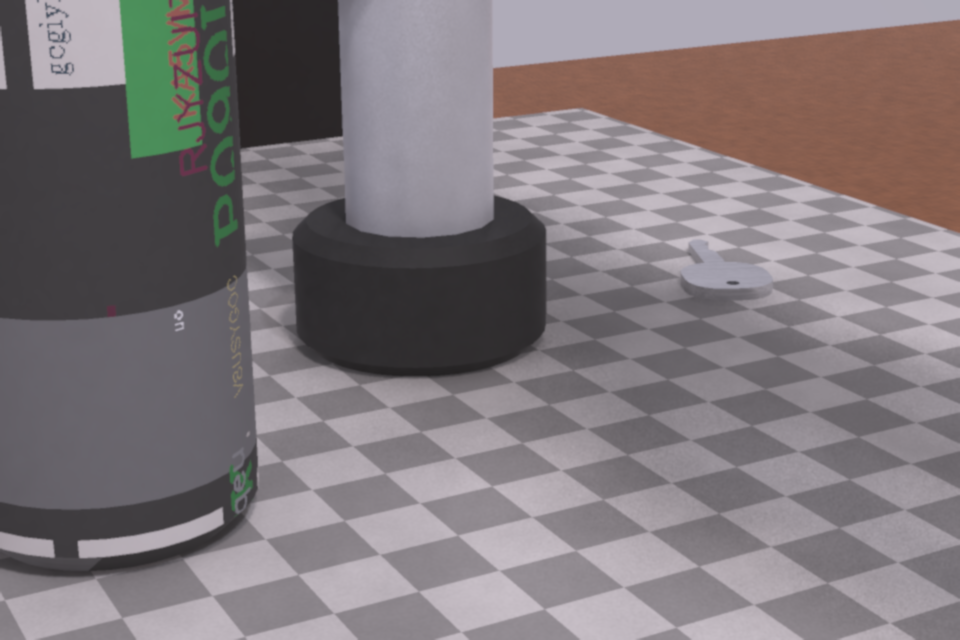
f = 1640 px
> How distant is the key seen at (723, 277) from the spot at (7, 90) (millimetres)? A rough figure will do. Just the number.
261
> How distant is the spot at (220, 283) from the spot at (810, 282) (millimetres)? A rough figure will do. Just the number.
238
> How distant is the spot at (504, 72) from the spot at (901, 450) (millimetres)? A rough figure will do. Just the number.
5113
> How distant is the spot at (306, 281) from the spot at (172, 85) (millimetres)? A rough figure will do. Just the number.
138
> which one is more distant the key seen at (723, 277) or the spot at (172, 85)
key seen at (723, 277)
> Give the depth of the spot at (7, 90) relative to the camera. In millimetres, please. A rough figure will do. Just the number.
291
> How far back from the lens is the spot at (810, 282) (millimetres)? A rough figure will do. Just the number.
504
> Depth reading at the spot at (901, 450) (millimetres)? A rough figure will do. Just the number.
382
